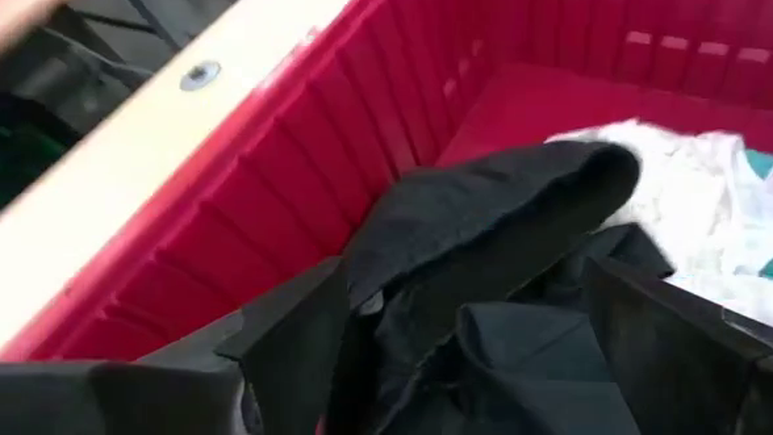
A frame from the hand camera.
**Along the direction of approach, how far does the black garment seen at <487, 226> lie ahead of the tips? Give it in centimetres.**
16.0 cm

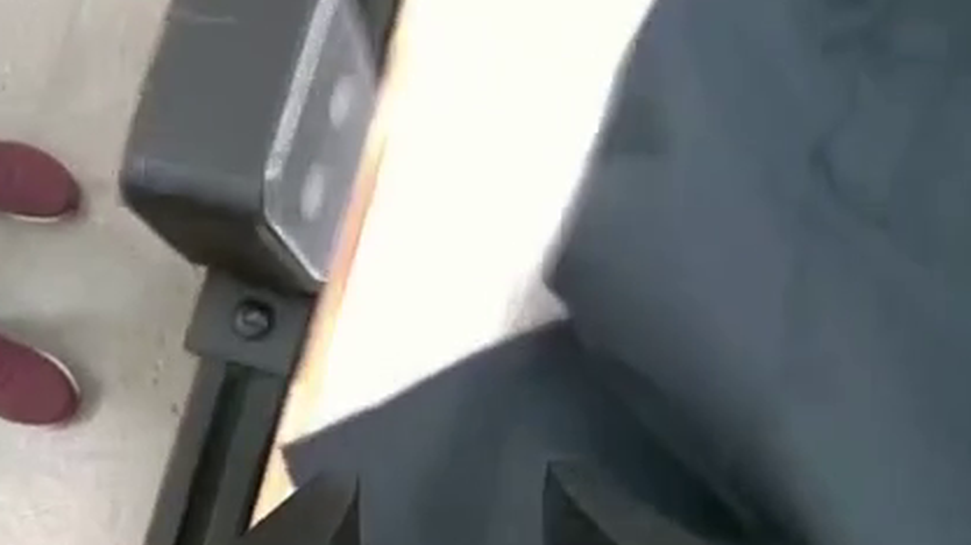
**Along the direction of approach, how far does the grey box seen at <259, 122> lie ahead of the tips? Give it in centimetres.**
2.9 cm

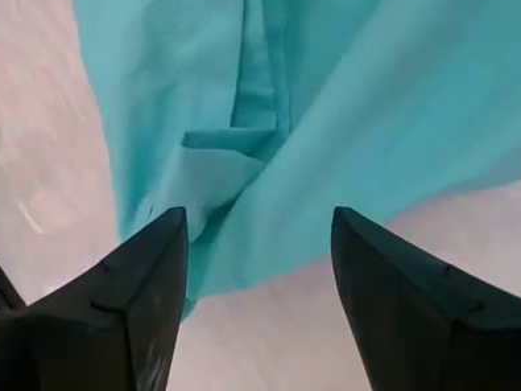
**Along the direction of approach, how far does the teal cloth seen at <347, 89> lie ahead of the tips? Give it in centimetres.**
5.6 cm

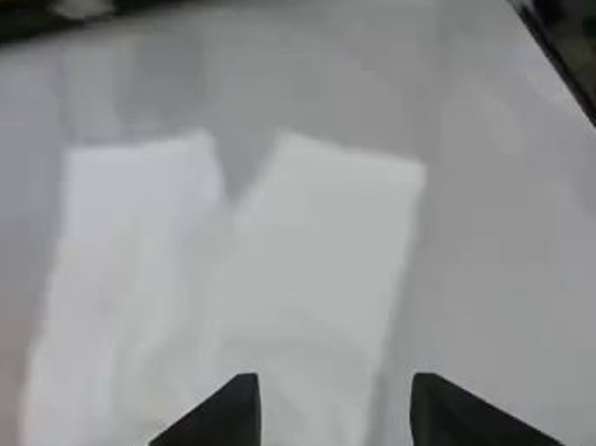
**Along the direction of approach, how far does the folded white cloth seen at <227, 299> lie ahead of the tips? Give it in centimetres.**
32.6 cm

